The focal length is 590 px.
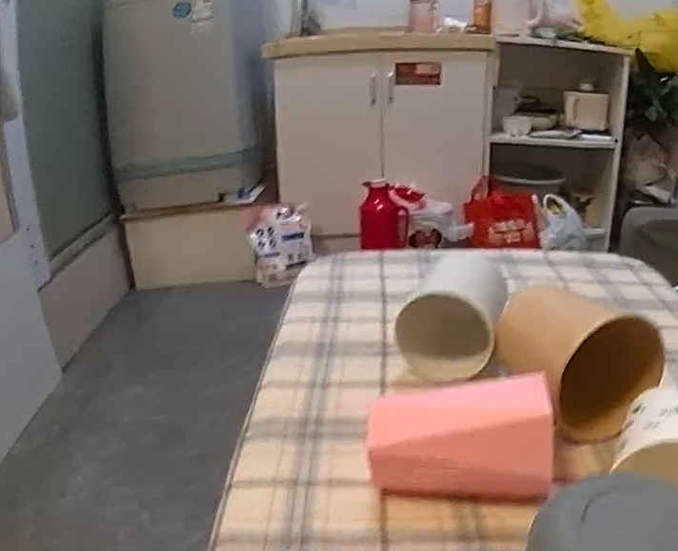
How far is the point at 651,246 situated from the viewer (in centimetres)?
103.4

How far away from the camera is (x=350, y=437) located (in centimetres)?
36.0

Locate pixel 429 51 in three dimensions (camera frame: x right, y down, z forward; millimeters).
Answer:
(257, -741, 1807)

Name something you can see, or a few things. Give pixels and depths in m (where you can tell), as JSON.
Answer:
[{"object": "plain white cup", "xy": [450, 320], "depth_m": 0.406}, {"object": "brown paper cup", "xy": [592, 359]}, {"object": "pink faceted cup", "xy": [463, 435], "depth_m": 0.279}]

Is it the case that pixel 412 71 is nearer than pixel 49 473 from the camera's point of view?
No

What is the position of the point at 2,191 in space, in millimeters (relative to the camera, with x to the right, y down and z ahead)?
(-855, -259, 1311)

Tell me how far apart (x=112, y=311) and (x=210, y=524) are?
1.143 m

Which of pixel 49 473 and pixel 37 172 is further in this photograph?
pixel 37 172

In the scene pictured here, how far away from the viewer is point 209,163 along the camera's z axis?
6.209ft

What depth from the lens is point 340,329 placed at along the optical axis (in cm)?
50.0

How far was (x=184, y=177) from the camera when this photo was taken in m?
1.925

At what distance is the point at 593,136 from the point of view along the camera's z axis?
1934 millimetres

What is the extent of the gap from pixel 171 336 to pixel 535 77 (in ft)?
4.979

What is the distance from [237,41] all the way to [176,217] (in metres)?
0.616

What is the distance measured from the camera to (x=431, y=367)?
1.373 feet

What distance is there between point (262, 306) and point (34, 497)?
0.915m

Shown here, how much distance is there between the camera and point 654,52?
70.23 inches

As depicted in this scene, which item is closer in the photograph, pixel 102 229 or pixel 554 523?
pixel 554 523
